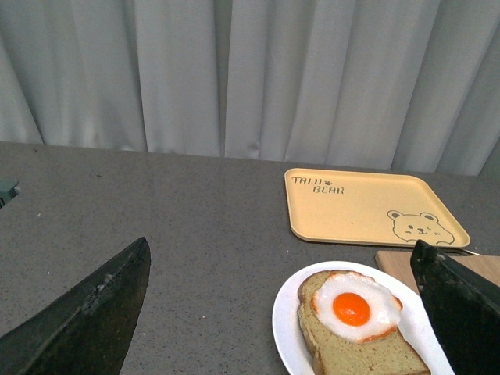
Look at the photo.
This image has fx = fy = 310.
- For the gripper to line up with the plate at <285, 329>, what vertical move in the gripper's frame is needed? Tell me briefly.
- Roughly 0.243 m down.
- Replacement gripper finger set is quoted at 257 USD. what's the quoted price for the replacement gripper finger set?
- 257 USD
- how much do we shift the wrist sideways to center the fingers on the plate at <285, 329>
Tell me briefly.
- About 0.031 m right.
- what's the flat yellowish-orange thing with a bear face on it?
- It looks like a shallow tray with a cartoon bear and lettering on it.
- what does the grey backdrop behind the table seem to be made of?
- It seems to be fabric, hanging in folds like a curtain.
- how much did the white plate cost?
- Can't tell from the photo.
